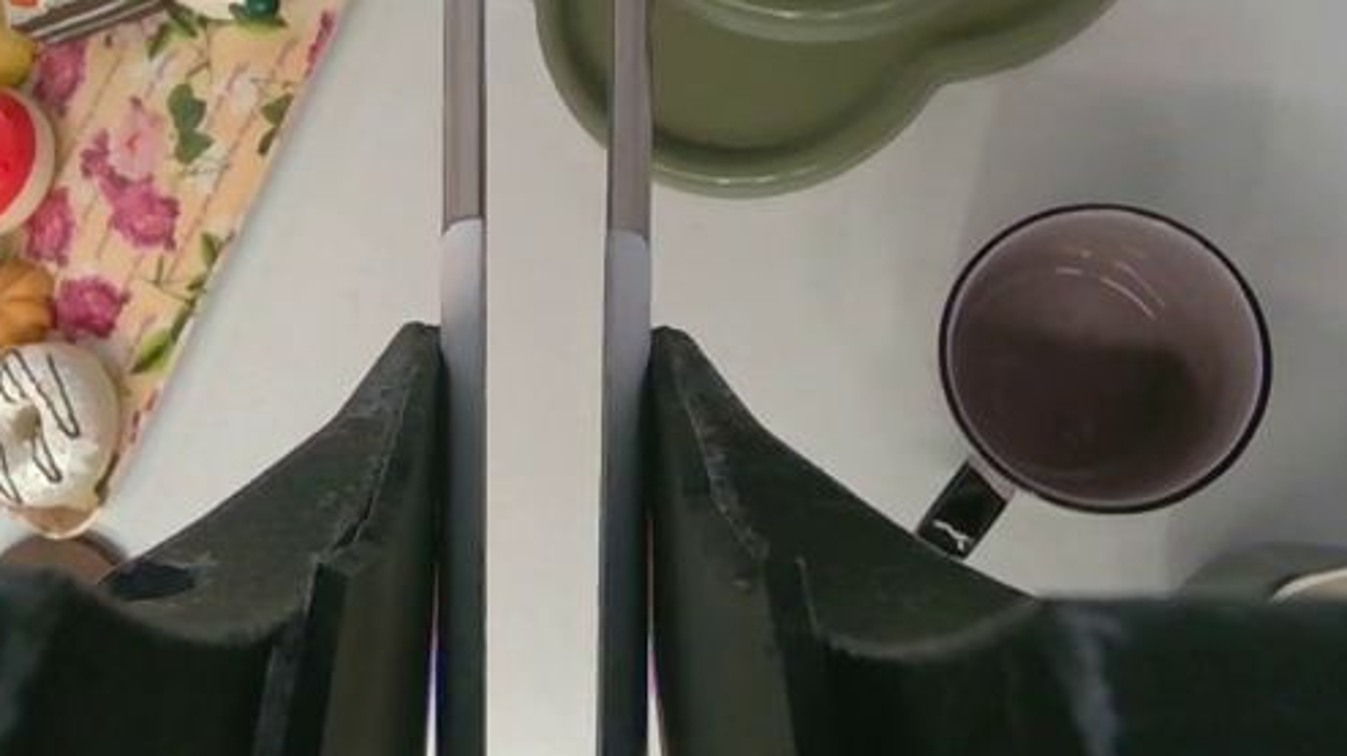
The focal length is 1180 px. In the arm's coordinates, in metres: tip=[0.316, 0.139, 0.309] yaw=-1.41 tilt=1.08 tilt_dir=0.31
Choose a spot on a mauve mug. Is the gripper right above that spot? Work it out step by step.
Mauve mug: pixel (1103, 330)
Where the gripper would land: (770, 394)
Offset right in the image ≈ 0.117 m
Offset up in the image ≈ 0.021 m
Image right, in the arm's axes = (cos(yaw), sin(yaw)) = (cos(-1.41), sin(-1.41)) = (0.160, -0.987)
Image up, in the arm's axes = (-sin(yaw), cos(yaw)) = (0.987, 0.160)
Move = offset right * image right + offset up * image up = 0.117 * (0.160, -0.987) + 0.021 * (0.987, 0.160) = (0.039, -0.112) m
Goal = tip + move = (0.316, 0.139) + (0.039, -0.112) = (0.355, 0.027) m
Distance to move = sqrt(0.039^2 + (-0.112)^2) = 0.119 m
Lined up (within 0.02 m)? 0.119 >= 0.02, so no
